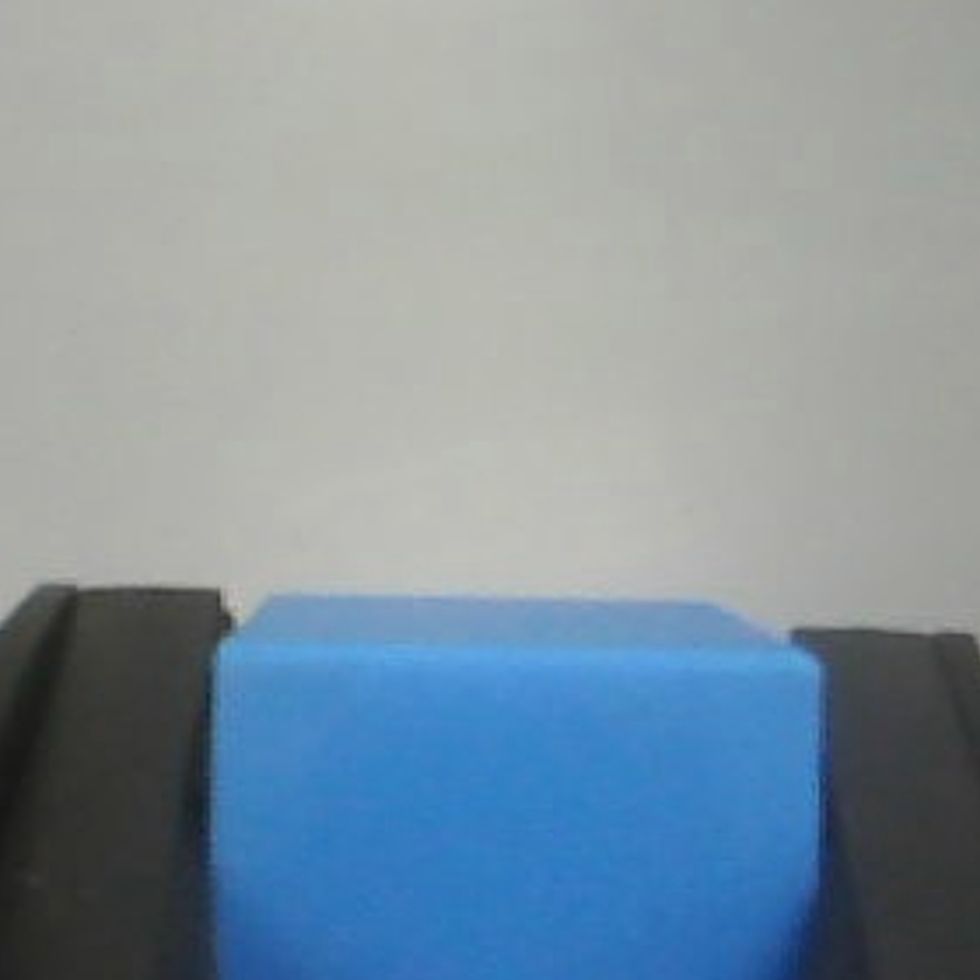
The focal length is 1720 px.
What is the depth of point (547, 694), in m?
0.097
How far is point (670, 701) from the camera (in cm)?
9.6
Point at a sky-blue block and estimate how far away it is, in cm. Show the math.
Pixel: (519, 897)
Edges: (219, 935), (803, 949)
Apparent size = √((803 − 219)² + (949 − 935)²) = 584 px
Actual size ≈ 3.2 cm
Distance from the camera = focal length × actual size / apparent size = 1720 × 3.2 / 584 = 9.4 cm
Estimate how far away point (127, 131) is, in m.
1.581
